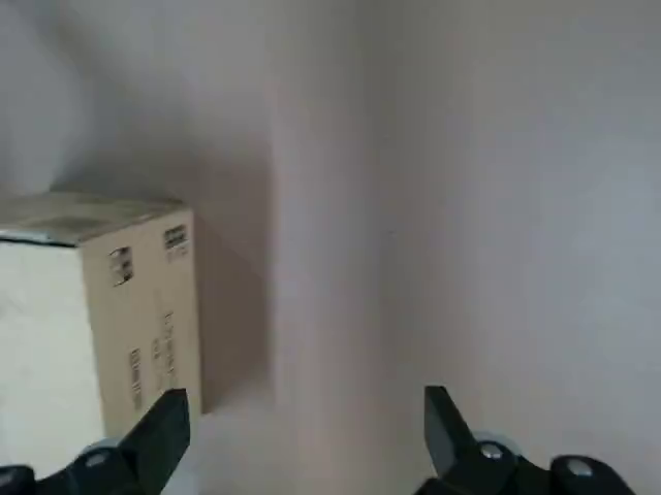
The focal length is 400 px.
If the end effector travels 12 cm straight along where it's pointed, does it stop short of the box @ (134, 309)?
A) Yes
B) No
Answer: A
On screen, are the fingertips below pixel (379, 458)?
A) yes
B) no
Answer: B
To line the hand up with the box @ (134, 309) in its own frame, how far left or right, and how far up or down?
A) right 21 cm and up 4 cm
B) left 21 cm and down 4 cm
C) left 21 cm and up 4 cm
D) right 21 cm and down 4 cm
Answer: B
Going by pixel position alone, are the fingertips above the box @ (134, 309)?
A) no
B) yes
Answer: A
